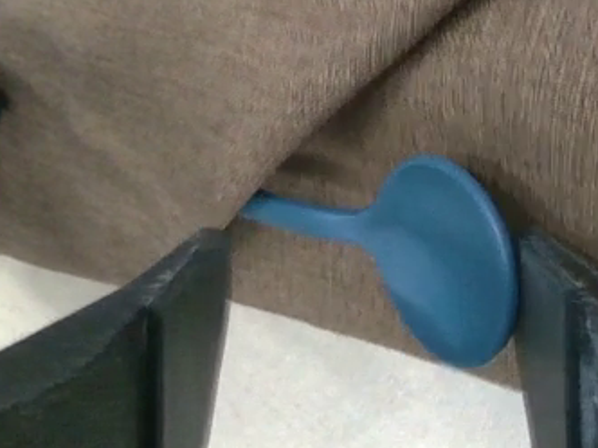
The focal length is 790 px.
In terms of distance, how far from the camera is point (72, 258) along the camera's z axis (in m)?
0.262

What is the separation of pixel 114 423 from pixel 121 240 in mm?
157

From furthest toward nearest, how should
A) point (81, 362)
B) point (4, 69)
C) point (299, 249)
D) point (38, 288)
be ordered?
1. point (38, 288)
2. point (4, 69)
3. point (299, 249)
4. point (81, 362)

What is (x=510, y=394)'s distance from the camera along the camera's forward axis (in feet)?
0.669

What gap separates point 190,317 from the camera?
0.385ft

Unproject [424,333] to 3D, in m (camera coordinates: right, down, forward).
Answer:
(0.026, 0.022, 0.161)

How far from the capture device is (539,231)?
139mm

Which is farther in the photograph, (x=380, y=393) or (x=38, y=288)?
(x=38, y=288)

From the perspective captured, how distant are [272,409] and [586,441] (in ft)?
0.570

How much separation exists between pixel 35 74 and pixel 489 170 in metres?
0.150

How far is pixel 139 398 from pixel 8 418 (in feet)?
0.104

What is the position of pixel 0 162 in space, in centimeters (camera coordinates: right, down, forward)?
(-9.7, -2.1, 26.6)

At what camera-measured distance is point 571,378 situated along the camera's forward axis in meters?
0.100

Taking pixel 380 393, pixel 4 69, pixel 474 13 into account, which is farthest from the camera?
pixel 4 69

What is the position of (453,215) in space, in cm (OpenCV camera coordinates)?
(3.0, -0.2, 14.8)

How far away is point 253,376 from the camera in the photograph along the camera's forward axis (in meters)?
0.260

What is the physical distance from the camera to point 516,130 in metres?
0.140

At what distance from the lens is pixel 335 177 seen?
18.2 cm

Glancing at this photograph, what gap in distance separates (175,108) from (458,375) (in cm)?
10.2

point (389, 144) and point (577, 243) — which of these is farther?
point (389, 144)

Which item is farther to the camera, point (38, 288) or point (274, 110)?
point (38, 288)

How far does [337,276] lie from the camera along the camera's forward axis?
200 millimetres

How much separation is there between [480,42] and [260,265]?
0.097 metres
